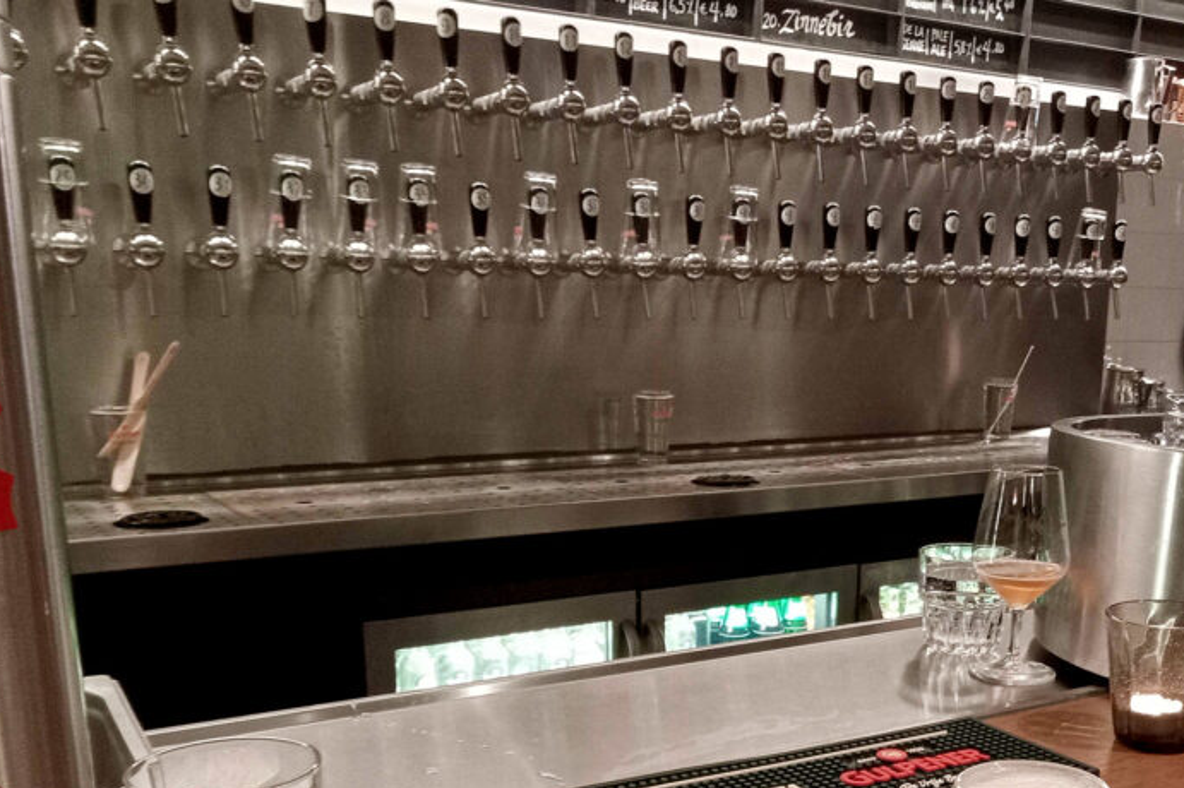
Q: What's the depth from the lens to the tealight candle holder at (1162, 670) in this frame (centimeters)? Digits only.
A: 103.9
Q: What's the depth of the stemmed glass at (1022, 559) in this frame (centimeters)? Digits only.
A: 116.4
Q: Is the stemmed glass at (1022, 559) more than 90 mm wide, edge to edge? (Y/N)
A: N
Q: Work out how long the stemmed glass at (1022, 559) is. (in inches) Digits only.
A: 5.8
